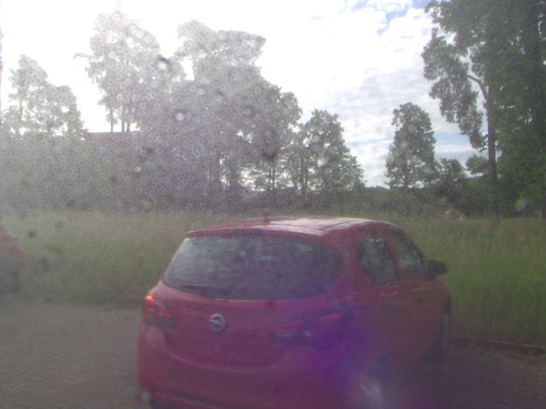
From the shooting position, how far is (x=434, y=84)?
46145 millimetres

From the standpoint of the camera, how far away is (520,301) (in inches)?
262

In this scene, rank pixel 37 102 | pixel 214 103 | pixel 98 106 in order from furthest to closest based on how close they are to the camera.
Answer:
pixel 37 102 → pixel 214 103 → pixel 98 106

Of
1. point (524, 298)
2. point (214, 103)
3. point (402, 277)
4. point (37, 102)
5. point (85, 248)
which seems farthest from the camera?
point (37, 102)

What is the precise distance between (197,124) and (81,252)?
46.8 metres

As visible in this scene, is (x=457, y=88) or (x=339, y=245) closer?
(x=339, y=245)

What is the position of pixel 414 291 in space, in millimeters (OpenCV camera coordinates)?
(1086, 649, 4371)

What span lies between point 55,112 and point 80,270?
65709 mm

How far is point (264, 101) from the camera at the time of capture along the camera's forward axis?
5043 cm

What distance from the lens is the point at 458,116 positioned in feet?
150

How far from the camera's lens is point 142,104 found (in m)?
55.0

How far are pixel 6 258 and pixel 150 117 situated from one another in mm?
57811

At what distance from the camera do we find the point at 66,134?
69195 mm

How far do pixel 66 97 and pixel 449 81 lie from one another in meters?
49.0

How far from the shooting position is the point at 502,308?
22.0ft

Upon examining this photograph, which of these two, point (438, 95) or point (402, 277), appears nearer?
point (402, 277)

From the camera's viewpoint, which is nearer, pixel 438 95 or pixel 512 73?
pixel 512 73

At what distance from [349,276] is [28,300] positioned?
739 centimetres

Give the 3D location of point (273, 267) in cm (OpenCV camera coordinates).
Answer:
(0, 49, 442)

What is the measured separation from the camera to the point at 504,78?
2640 cm

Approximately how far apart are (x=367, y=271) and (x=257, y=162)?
2038 inches

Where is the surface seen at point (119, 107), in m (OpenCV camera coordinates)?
(-15.77, -9.57, 54.39)

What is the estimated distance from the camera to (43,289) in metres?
9.27
